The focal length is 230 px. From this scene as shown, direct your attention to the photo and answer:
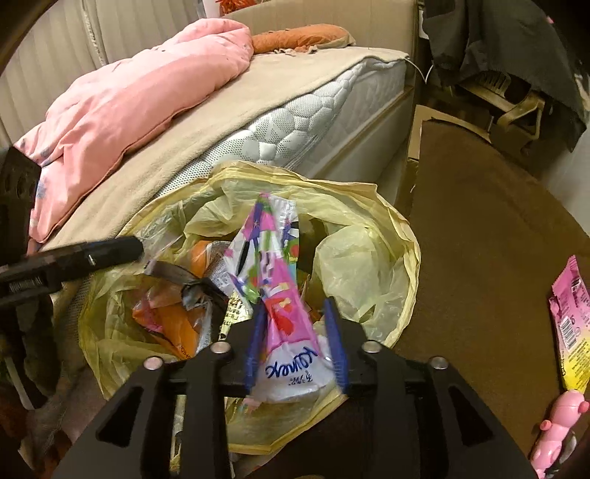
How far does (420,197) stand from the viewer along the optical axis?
15.1 cm

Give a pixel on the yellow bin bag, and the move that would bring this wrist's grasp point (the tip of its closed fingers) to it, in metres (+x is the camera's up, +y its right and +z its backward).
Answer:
(369,206), offset (0.065, 0.049, -0.017)

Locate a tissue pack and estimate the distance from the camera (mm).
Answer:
(280, 294), 106 mm

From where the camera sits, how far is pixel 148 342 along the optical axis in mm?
159

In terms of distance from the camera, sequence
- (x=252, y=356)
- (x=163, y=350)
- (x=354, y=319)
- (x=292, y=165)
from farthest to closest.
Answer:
(x=292, y=165), (x=163, y=350), (x=354, y=319), (x=252, y=356)

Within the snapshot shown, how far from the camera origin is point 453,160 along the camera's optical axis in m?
0.167

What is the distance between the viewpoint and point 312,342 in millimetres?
92

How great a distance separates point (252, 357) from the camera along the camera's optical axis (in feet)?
0.243

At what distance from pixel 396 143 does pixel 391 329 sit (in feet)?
3.357

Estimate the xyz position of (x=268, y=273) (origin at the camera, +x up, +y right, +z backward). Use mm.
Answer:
(-13, -14, -116)

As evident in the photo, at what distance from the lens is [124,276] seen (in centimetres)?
15.9

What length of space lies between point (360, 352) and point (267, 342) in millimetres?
41

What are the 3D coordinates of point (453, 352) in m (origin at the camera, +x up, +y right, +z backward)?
(-0.055, 0.083, -0.089)

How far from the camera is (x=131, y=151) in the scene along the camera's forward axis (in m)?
0.261

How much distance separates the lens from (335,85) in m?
0.327

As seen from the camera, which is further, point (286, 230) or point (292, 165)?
point (292, 165)

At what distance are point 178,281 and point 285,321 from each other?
0.359ft

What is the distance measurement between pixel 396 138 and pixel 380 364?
1.046 metres

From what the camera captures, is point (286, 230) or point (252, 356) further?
point (286, 230)
